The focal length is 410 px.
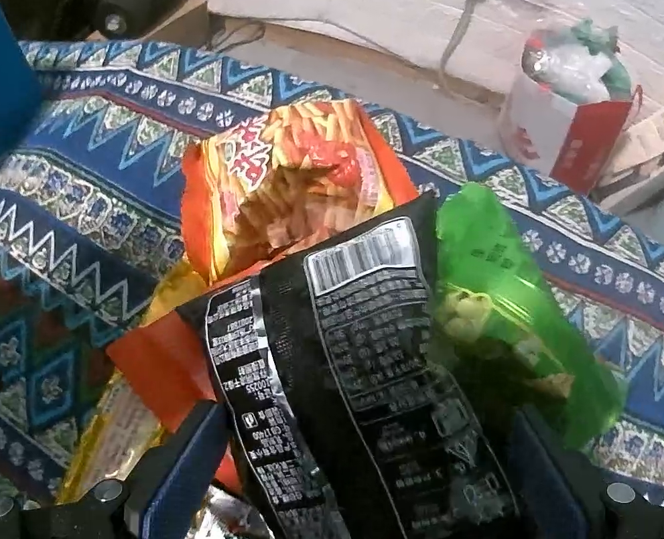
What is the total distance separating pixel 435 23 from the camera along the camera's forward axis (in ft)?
2.11

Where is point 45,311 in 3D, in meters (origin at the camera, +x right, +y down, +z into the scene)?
(-0.143, 0.017, 0.169)

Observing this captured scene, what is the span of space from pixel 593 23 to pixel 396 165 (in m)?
0.54

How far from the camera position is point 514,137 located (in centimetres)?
57.2

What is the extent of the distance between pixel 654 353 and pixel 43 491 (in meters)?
0.31

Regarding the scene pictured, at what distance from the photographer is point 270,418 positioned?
97 millimetres

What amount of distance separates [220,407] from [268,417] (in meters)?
0.01

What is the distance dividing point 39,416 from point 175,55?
8.50 inches

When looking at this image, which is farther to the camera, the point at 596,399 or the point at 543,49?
the point at 543,49

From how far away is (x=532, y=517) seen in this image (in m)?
0.08

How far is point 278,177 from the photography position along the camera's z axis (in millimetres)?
144

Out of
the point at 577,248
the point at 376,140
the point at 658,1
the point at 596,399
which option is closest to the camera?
the point at 596,399

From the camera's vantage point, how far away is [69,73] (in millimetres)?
239

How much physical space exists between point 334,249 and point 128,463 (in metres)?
0.10

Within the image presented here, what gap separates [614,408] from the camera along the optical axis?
13.1cm

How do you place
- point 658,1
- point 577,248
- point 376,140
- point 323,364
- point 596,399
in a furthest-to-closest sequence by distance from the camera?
point 658,1 → point 577,248 → point 376,140 → point 596,399 → point 323,364

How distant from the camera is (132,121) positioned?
0.688ft

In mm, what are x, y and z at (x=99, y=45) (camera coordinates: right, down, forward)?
(-178, -171, 243)

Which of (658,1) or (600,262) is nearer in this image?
(600,262)

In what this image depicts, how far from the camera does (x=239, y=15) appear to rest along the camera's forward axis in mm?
802

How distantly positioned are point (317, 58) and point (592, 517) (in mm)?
883

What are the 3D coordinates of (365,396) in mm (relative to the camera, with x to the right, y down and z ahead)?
(7, 28, 90)

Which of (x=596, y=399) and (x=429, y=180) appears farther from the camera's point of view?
(x=429, y=180)
